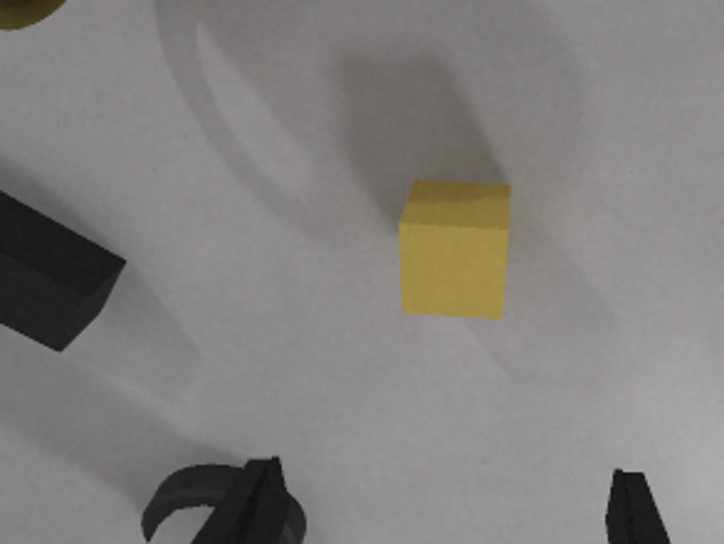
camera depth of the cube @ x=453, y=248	23cm.
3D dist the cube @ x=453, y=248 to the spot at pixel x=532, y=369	10cm.
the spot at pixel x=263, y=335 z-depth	32cm.
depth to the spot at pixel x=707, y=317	26cm.
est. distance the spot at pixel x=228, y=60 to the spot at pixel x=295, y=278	10cm.
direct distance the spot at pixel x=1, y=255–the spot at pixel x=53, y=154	5cm.
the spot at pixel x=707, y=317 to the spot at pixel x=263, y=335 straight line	21cm.
